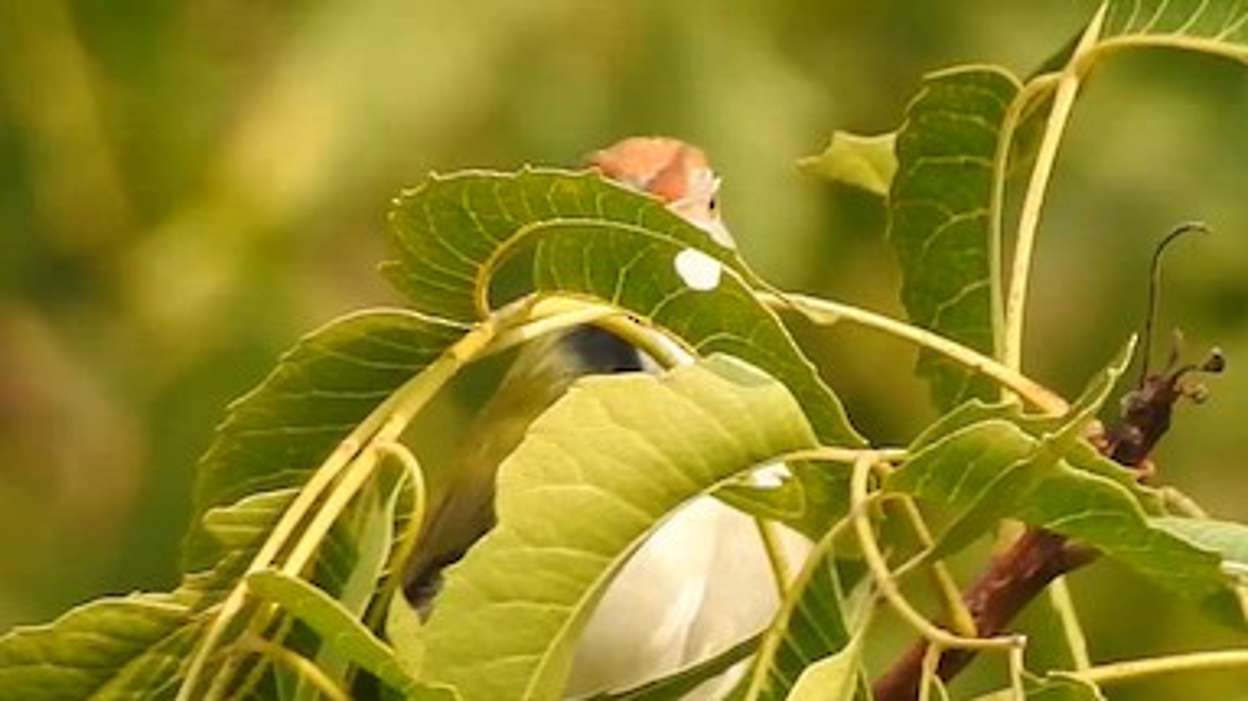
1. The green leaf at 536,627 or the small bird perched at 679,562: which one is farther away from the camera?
The small bird perched
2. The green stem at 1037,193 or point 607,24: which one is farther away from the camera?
Point 607,24
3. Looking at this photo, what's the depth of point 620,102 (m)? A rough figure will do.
0.82 m
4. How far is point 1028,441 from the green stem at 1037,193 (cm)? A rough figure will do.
7 cm
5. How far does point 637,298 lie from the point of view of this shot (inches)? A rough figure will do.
16 in
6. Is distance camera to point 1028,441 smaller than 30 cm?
No
